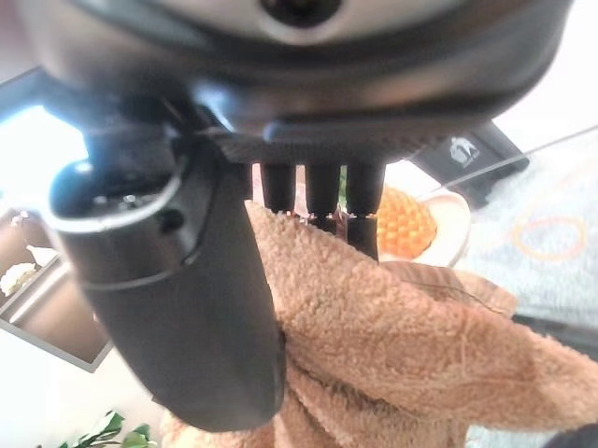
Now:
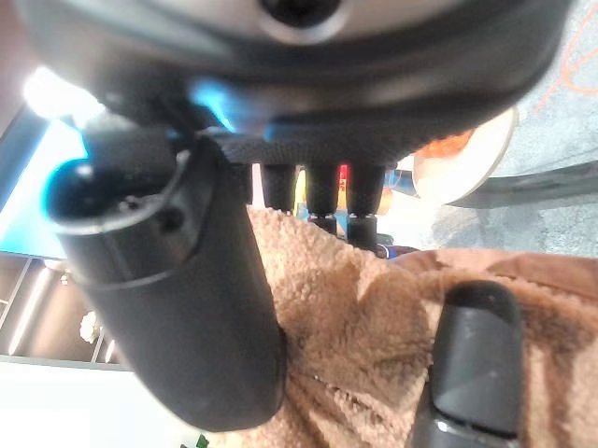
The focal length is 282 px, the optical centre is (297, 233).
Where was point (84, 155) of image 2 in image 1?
on the gripper
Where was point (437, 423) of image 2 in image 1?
out of view
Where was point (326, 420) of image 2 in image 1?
out of view
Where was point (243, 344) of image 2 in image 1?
on the gripper
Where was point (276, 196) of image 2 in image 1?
on the gripper
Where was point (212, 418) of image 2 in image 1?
on the gripper
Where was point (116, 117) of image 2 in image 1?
moved
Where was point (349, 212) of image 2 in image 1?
on the gripper
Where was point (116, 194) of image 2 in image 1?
on the gripper
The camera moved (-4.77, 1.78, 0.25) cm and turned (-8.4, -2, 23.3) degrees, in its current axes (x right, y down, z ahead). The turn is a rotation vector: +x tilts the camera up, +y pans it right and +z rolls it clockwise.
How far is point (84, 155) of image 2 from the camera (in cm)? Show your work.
Same point in image 1: it moves with the camera, so can't triangulate
Depth: about 5.0 cm
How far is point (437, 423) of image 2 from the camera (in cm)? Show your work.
Same point in image 1: out of view, so can't triangulate
Depth: about 6.5 cm
